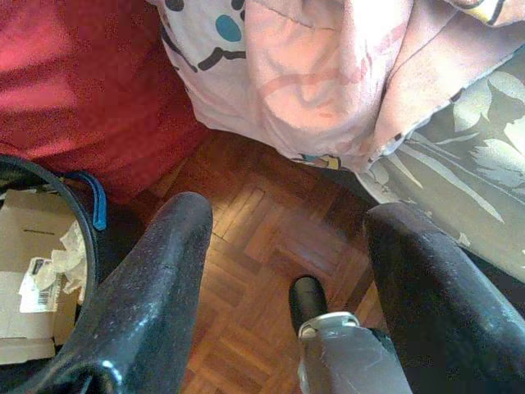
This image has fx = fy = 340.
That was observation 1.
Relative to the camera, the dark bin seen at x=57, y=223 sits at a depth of 50.1 cm.
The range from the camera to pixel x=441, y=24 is 21.0 cm.
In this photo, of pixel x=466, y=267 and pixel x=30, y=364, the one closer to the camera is pixel x=466, y=267.
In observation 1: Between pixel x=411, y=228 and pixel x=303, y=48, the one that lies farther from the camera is pixel x=303, y=48.
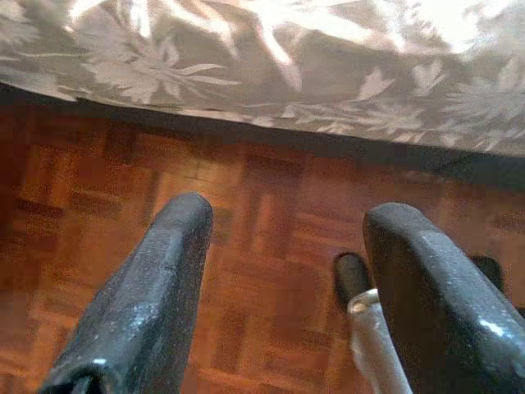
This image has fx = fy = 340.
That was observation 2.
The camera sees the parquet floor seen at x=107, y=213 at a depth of 76.4 cm.
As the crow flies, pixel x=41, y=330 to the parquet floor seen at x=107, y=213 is 32.0 cm.
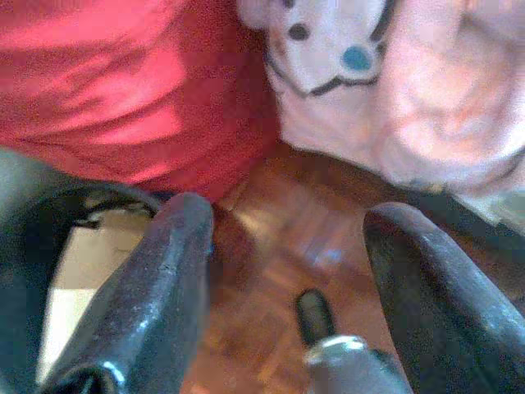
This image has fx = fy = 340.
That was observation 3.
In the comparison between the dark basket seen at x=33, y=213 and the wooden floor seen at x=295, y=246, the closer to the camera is the dark basket.
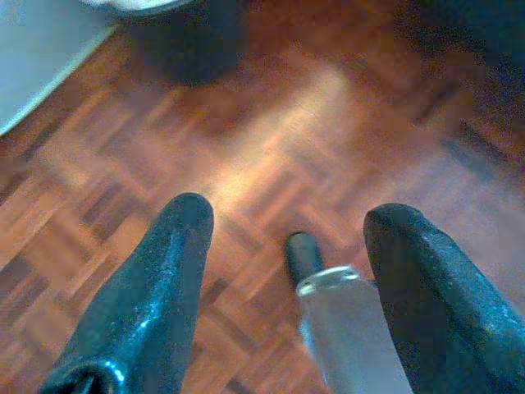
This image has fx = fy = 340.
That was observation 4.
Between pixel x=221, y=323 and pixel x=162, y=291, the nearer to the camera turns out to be pixel x=162, y=291.
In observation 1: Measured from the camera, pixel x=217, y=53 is 33.2 cm away.
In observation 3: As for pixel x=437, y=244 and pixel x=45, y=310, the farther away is pixel x=45, y=310.
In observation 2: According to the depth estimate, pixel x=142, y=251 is 6.7 cm from the camera.
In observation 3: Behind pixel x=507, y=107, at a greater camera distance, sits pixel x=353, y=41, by 5.8 cm.
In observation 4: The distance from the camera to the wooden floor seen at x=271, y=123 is 68.7 cm.
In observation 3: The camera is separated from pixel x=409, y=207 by 9.1 cm.
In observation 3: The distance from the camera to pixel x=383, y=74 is 29.4 cm.
